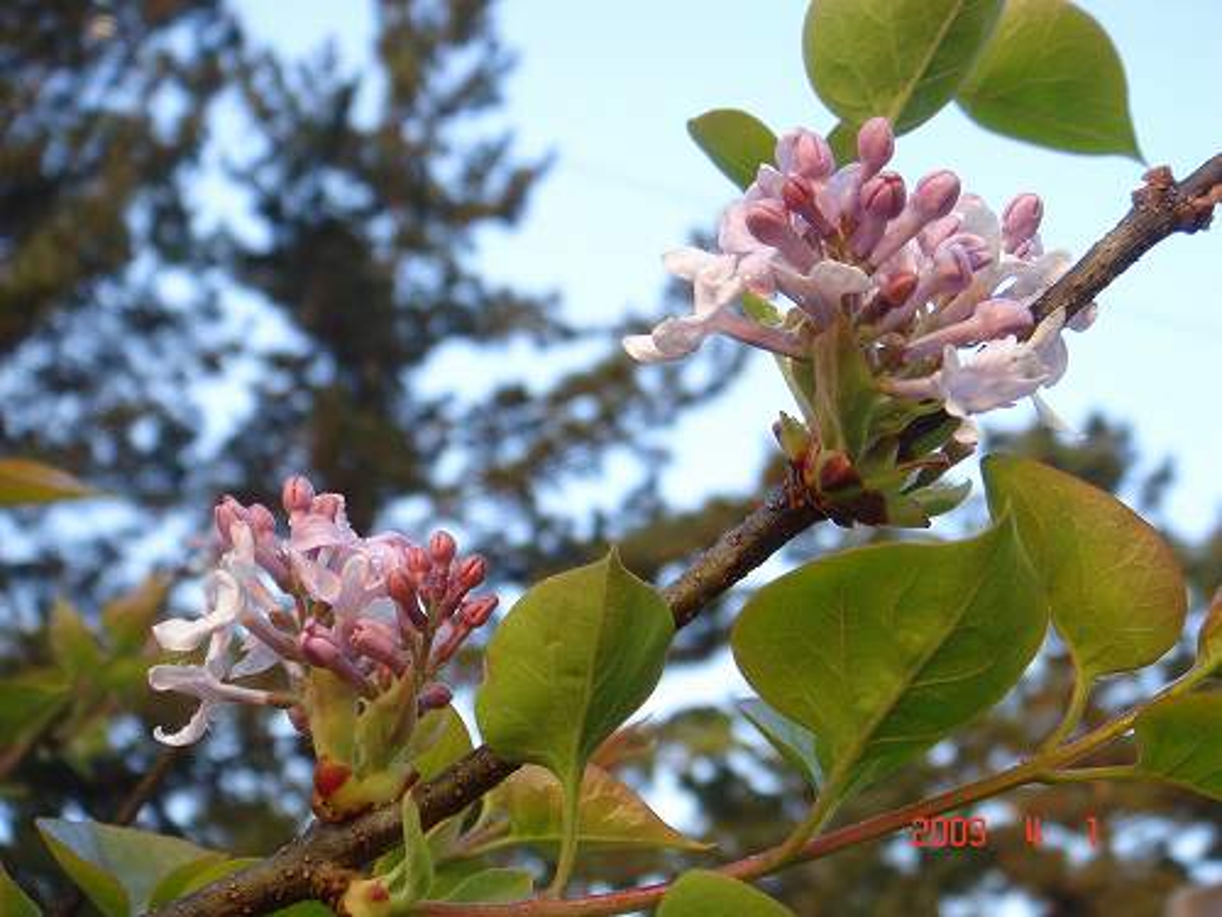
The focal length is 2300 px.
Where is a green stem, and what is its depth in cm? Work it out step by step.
Location: (568, 837)
Edges: (558, 896), (578, 776)
Size in pixels = sqrt((578 - 558)**2 + (896 - 776)**2) = 122 px
Real size ~ 1.6 cm
Distance from the camera = focal length * real size / size in pixels = 2300 * 1.6 / 122 = 30.2 cm
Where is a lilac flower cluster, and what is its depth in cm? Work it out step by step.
Location: (878, 275)
Edges: (668, 255), (1088, 319)
Size in pixels = sqrt((1088 - 668)**2 + (319 - 255)**2) = 425 px
Real size ~ 5.3 cm
Distance from the camera = focal length * real size / size in pixels = 2300 * 5.3 / 425 = 28.7 cm
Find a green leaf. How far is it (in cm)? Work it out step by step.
Location: (573, 671)
Edges: (558, 874), (621, 566)
Size in pixels = sqrt((621 - 558)**2 + (874 - 566)**2) = 314 px
Real size ~ 3.8 cm
Distance from the camera = focal length * real size / size in pixels = 2300 * 3.8 / 314 = 27.8 cm
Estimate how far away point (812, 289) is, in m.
0.285
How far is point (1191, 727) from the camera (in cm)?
28.7
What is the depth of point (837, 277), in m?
0.279
